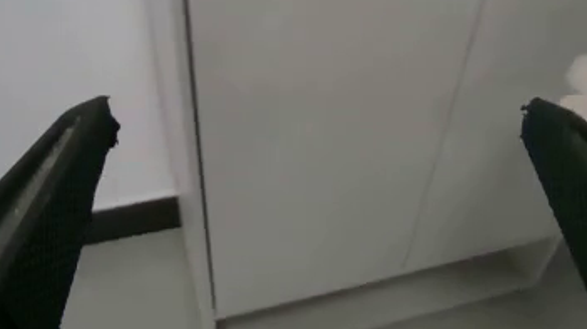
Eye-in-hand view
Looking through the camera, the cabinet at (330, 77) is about 37.8 centimetres away.
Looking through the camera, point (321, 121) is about 40.3 centimetres away.
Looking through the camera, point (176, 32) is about 31.0 centimetres away.
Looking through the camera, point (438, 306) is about 71.7 centimetres away.
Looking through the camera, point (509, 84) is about 45.3 centimetres away.
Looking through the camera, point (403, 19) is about 36.7 centimetres away.
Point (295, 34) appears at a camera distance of 34.2 centimetres.
